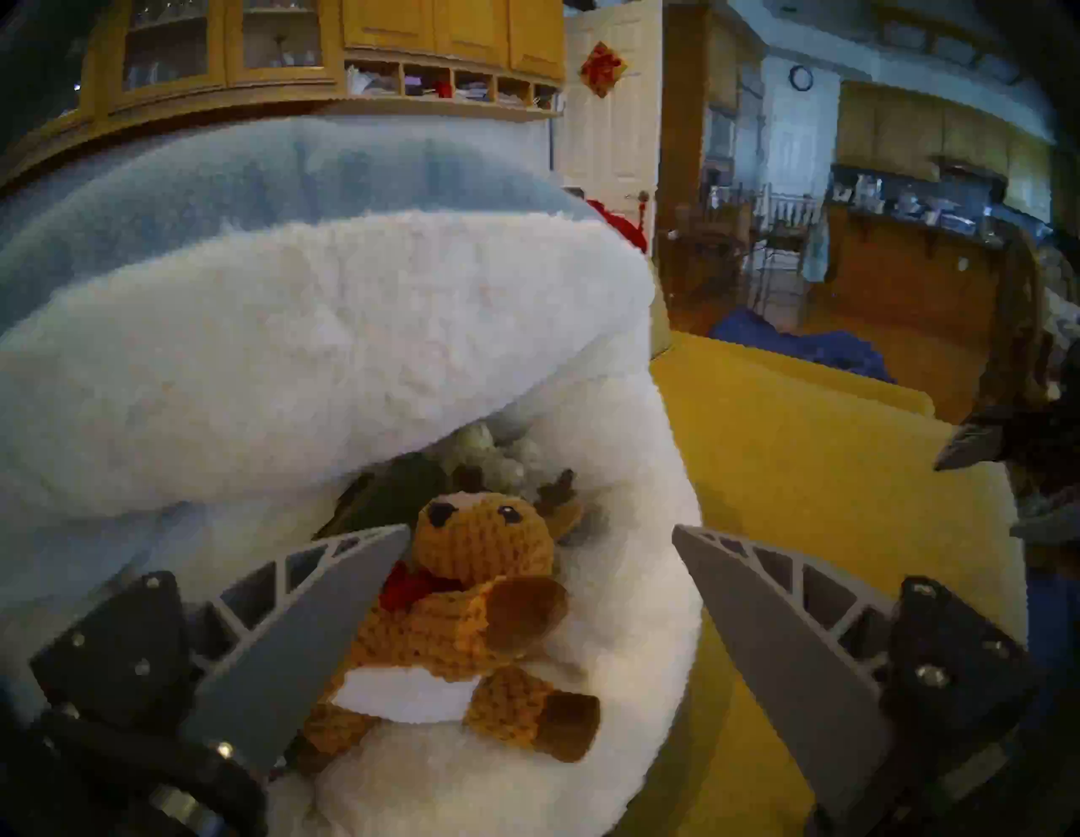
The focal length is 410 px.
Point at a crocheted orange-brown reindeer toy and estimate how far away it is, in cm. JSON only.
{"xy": [440, 643], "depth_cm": 14.9}
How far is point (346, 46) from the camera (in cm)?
120.6
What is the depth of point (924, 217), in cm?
273.1
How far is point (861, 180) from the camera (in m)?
3.597
